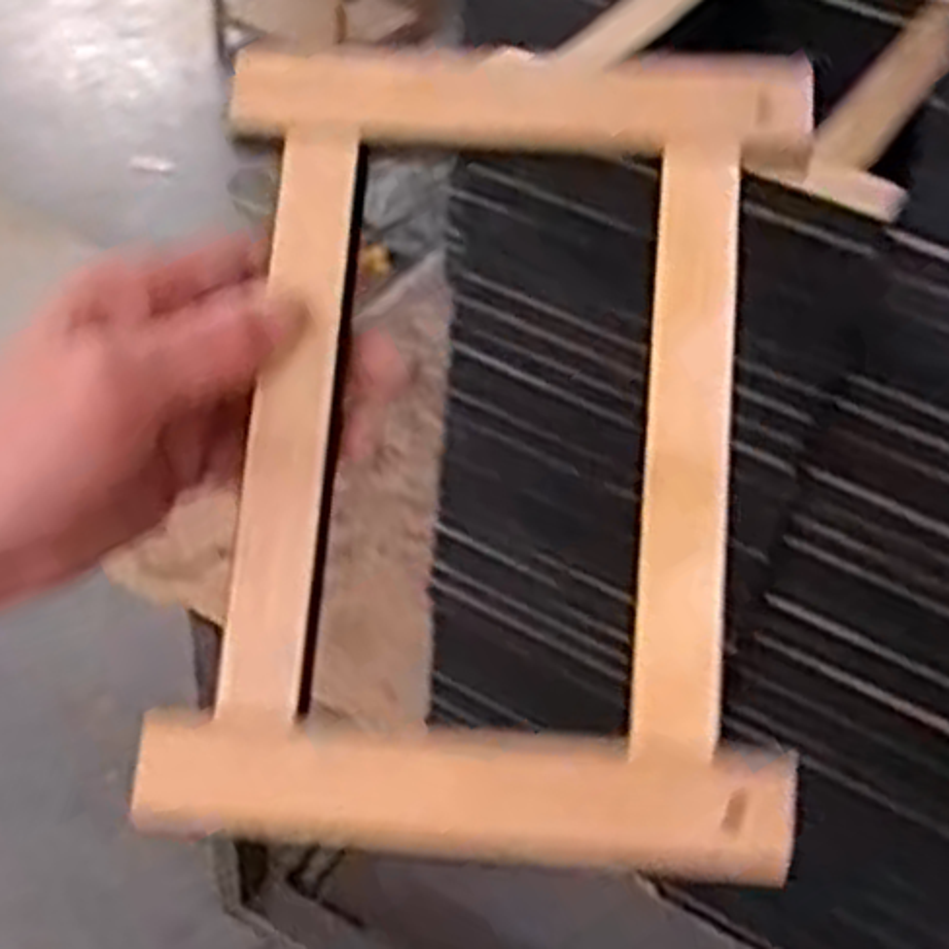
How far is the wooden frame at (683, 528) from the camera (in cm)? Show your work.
Endpoints: (490, 52), (490, 864)
Physical span ≈ 24.1 cm
Span in the image = 864 − 52 = 812 px
Focal length ≈ 1390 px
Distance = focal length × physical span ÷ span in the image = 1390 × 24.1 ÷ 812 = 41.3 cm
